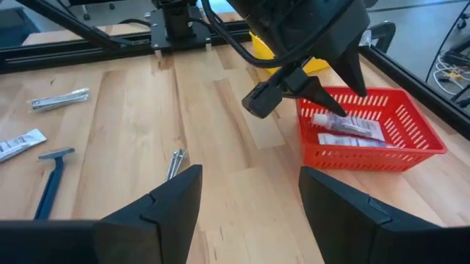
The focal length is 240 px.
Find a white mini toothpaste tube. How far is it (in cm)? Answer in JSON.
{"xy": [327, 138], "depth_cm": 32.6}
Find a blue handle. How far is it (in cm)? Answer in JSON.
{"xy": [45, 207], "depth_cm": 26.1}
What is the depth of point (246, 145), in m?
0.330
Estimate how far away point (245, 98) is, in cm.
25.2
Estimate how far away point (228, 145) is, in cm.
33.0
